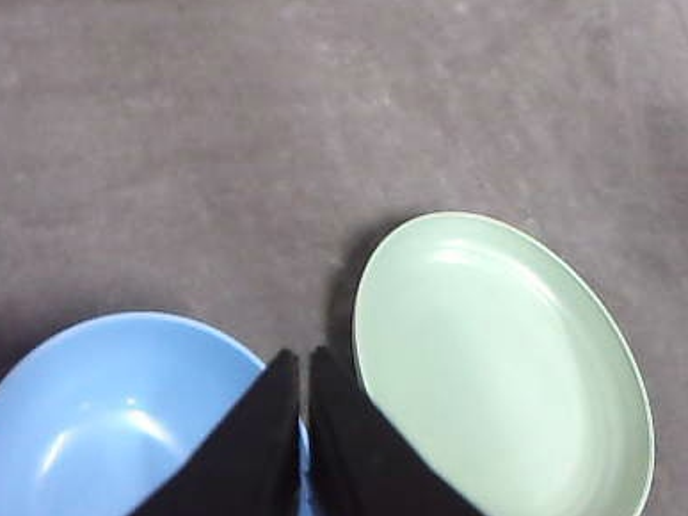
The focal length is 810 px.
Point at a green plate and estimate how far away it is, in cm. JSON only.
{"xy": [491, 354], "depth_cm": 47.1}
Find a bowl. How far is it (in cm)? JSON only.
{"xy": [104, 410], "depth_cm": 35.5}
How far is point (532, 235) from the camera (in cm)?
55.9
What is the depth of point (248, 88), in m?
0.52
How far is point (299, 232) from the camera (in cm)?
46.8
